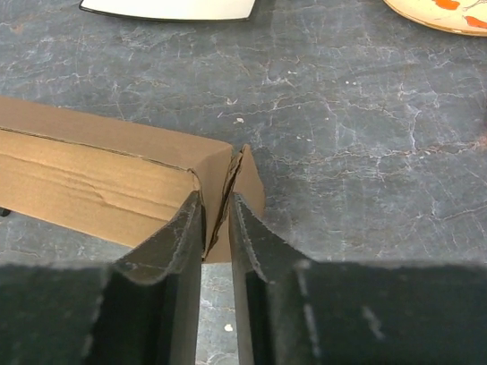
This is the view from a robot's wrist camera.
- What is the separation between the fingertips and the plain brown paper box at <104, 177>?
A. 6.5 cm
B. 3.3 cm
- A.
